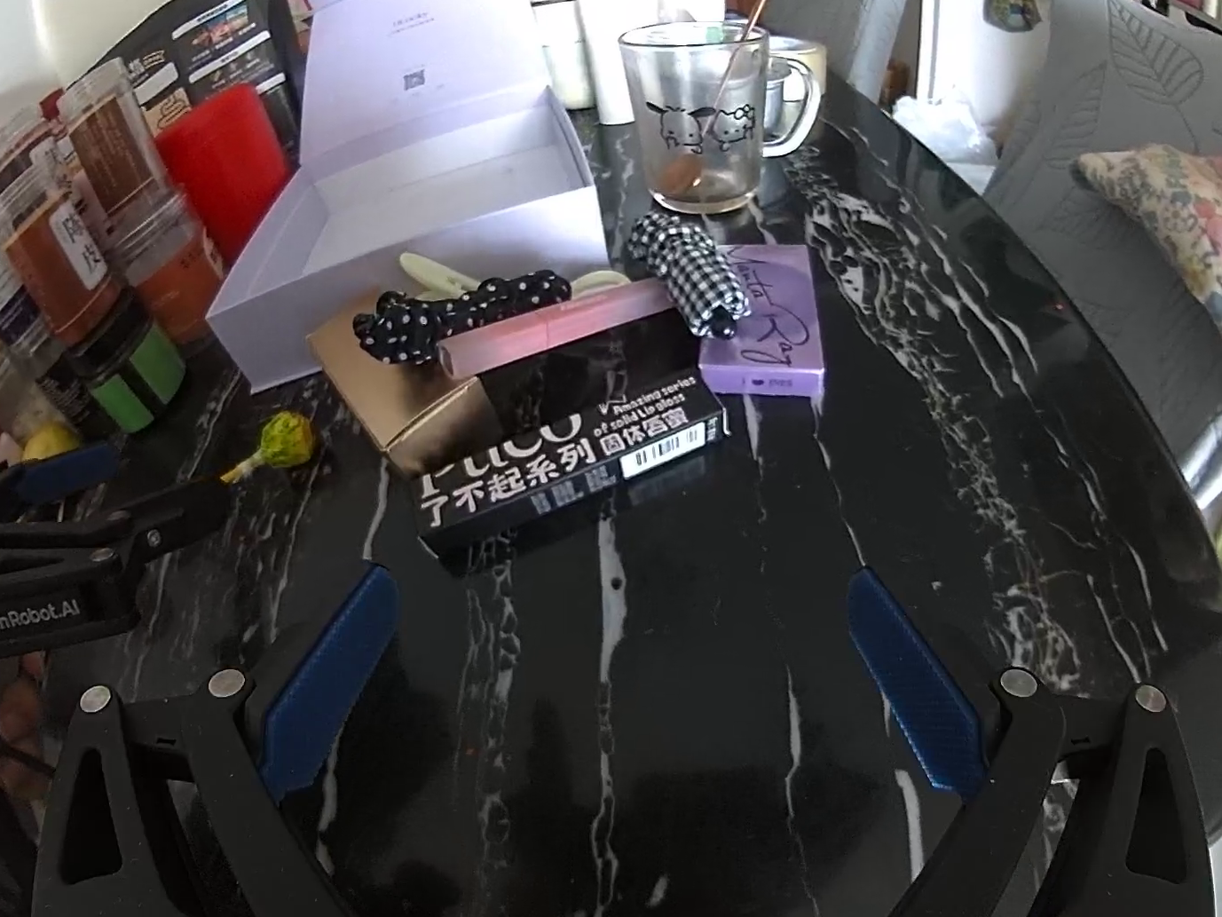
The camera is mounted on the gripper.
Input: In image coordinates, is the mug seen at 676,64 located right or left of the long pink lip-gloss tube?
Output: Right
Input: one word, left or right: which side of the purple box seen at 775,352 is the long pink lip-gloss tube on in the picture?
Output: Left
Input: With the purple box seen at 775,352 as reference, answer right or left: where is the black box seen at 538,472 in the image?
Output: Left
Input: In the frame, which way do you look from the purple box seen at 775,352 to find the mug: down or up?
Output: Up
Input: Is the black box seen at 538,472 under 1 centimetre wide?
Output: No
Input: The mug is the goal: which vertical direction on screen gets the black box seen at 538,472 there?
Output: Up
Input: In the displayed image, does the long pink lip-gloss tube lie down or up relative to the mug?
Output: Down
